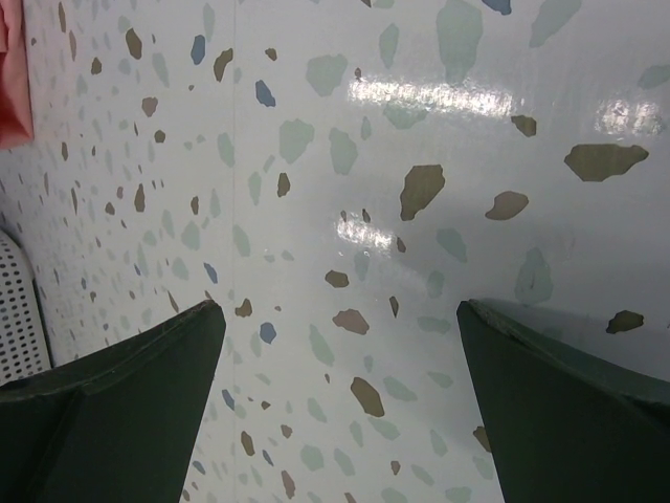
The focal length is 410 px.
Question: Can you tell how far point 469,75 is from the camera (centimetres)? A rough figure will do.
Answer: About 13 cm.

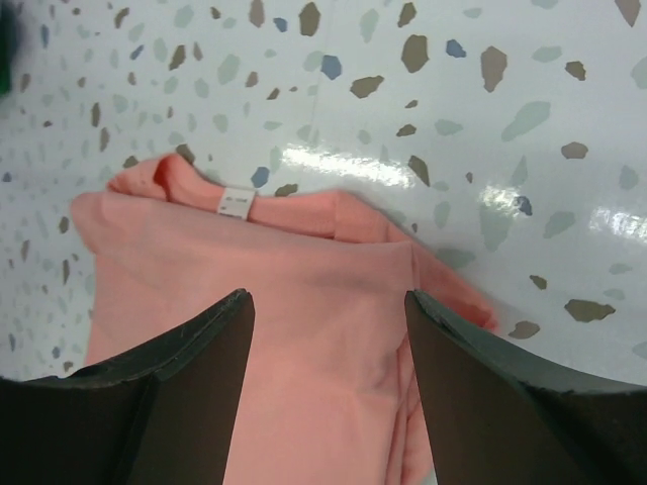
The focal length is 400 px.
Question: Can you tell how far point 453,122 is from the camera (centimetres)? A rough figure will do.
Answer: About 20 cm.

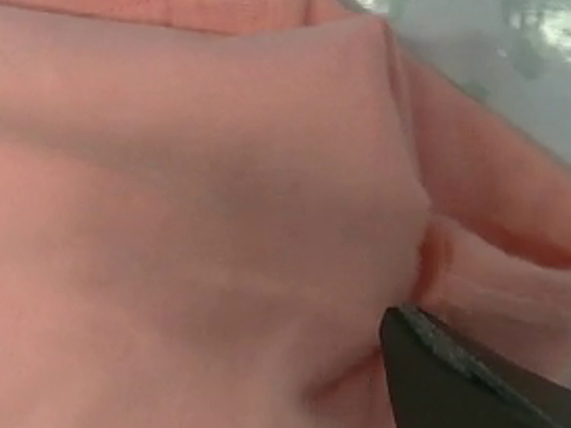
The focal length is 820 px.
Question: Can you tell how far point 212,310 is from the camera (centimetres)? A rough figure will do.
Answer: About 17 cm.

